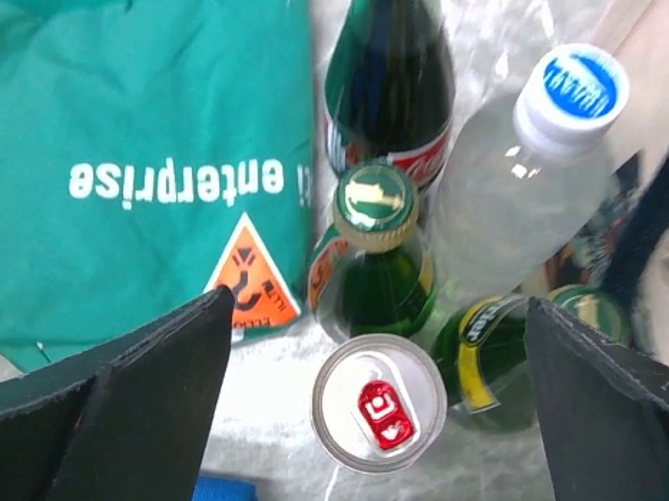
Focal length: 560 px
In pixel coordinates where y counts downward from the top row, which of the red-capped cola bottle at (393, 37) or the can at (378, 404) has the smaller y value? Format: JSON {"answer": "the red-capped cola bottle"}
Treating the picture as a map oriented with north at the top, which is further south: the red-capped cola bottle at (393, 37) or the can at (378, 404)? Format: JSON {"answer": "the can"}
